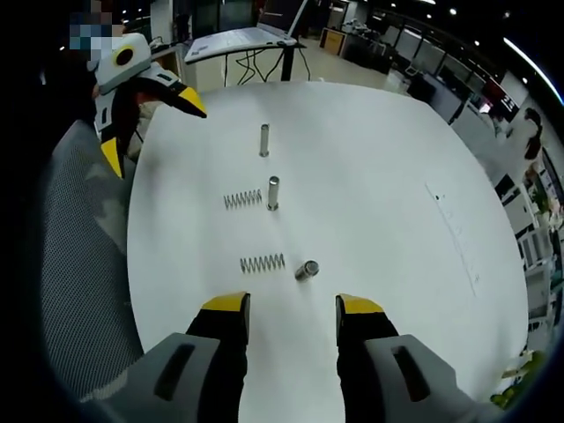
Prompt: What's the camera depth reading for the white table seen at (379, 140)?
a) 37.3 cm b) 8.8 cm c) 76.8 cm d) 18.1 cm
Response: a)

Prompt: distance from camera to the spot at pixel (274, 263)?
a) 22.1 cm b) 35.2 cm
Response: a)

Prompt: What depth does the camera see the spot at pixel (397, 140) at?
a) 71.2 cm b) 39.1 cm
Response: b)

